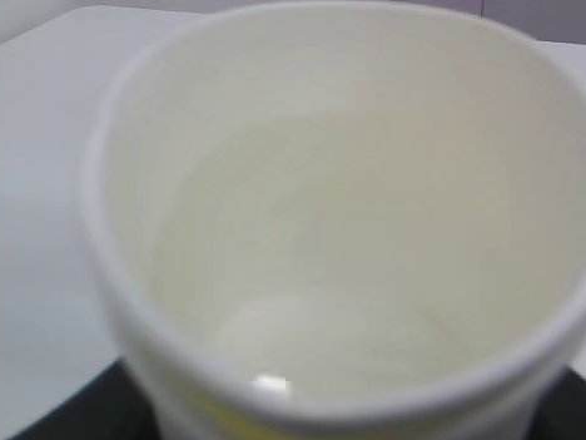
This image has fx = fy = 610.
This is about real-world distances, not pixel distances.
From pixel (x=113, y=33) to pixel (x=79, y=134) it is two hundred seven millimetres.
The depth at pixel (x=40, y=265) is three hundred five millimetres.
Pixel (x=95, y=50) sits five hundred forty millimetres from the camera.
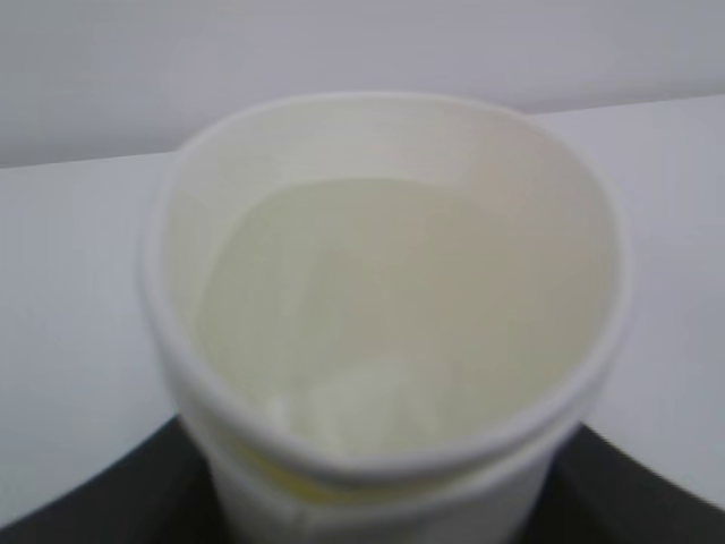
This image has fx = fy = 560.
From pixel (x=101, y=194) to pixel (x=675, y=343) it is two hundred fifty-nine millimetres.
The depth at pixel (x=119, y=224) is two hundred fifty-four millimetres.
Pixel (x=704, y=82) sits four hundred sixty-six millimetres from the camera.
